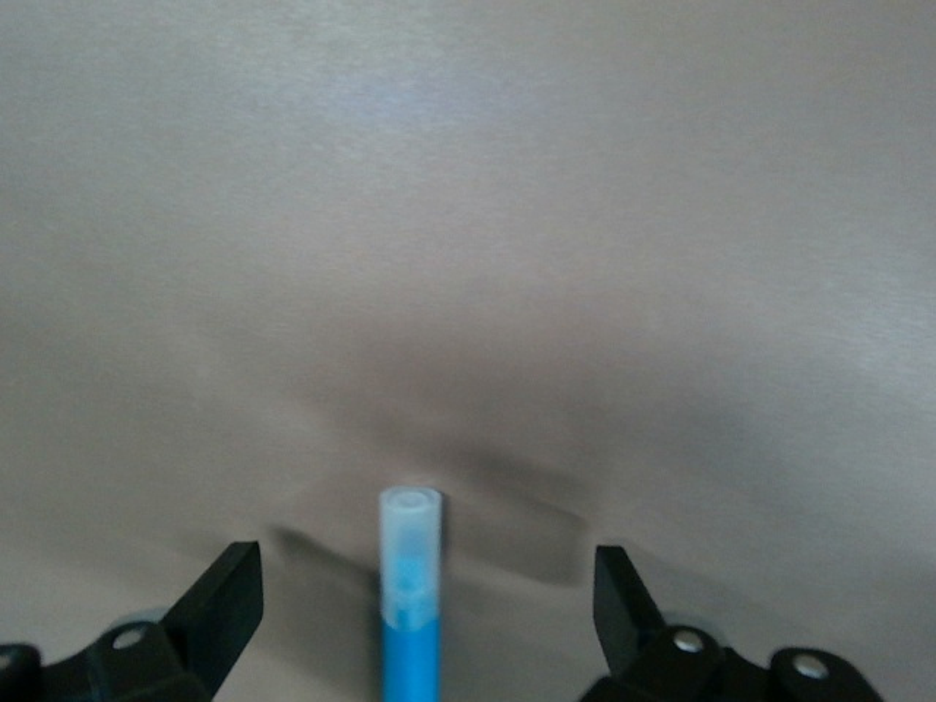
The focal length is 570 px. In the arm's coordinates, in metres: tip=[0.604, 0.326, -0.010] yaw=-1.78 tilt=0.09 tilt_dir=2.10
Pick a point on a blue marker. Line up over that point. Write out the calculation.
Blue marker: pixel (411, 511)
Where the gripper would land: (434, 559)
Error right in the picture ≈ -0.004 m
Error up in the picture ≈ 0.021 m
Picture right, in the arm's axes = (cos(yaw), sin(yaw)) = (cos(-1.78), sin(-1.78)) = (-0.208, -0.978)
Picture up, in the arm's axes = (-sin(yaw), cos(yaw)) = (0.978, -0.208)
Move = error right × picture right + error up × picture up = -0.004 × (-0.208, -0.978) + 0.021 × (0.978, -0.208) = (0.021, 0.000) m
New position = tip + move = (0.604, 0.326) + (0.021, 0.000) = (0.625, 0.326) m
Length of the move = √(0.021² + 0.000²) = 0.021 m
Lined up before moving (within 0.02 m)? 0.021 ≥ 0.02, so no
